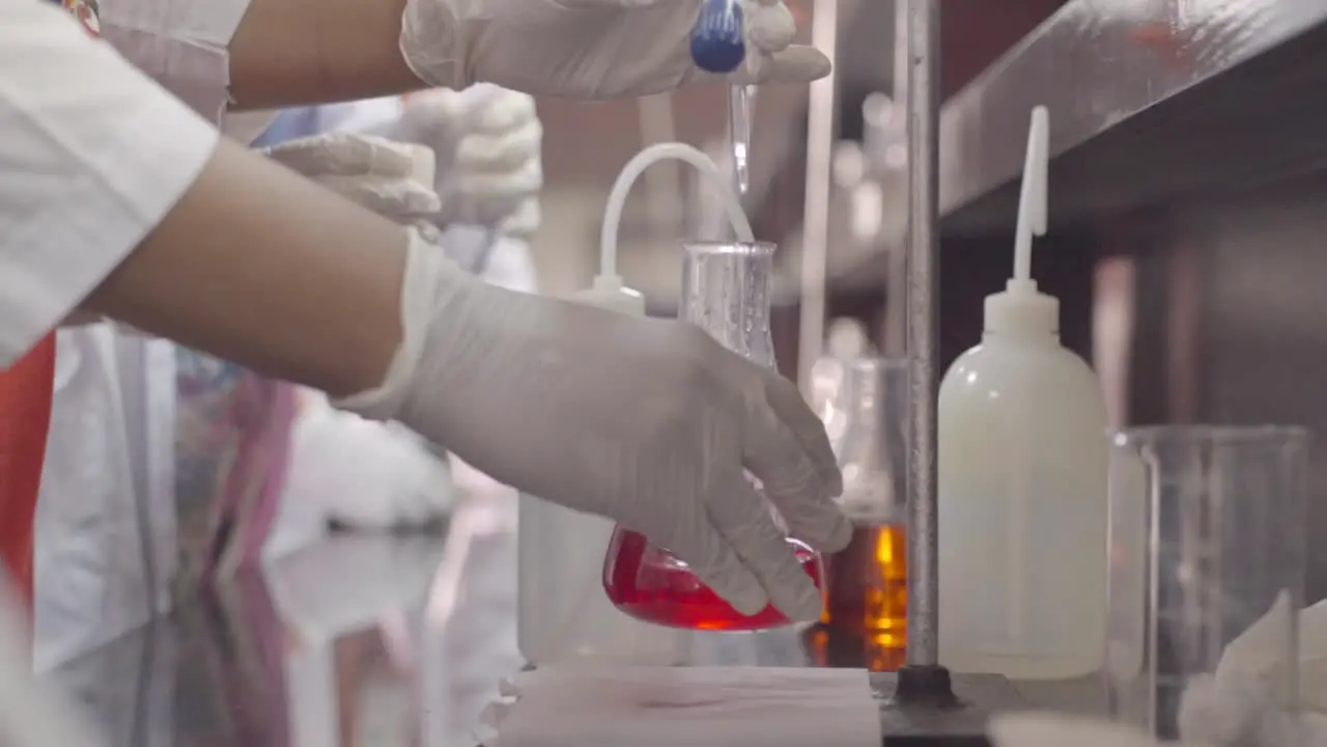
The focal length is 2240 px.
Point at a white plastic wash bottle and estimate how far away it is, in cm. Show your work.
Position in the image: (1024, 481)
Edges: (1020, 676), (1037, 110)
Size in pixels = sqrt((1037 - 1020)**2 + (676 - 110)**2) = 566 px
True size ~ 24.6 cm
Distance = focal length * true size / size in pixels = 2240 * 24.6 / 566 = 97.4 cm
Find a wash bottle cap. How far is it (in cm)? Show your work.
Position in the image: (1029, 223)
Edges: (1019, 330), (1041, 107)
Size in pixels = sqrt((1041 - 1019)**2 + (330 - 107)**2) = 224 px
True size ~ 9.9 cm
Distance = focal length * true size / size in pixels = 2240 * 9.9 / 224 = 99.0 cm
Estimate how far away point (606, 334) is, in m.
0.834
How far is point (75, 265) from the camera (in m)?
0.746
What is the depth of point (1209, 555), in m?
0.947
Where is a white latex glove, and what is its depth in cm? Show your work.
Position in the image: (619, 426)
Edges: (403, 320), (849, 534)
Size in pixels = sqrt((849 - 403)**2 + (534 - 320)**2) = 495 px
True size ~ 18.3 cm
Distance = focal length * true size / size in pixels = 2240 * 18.3 / 495 = 82.8 cm
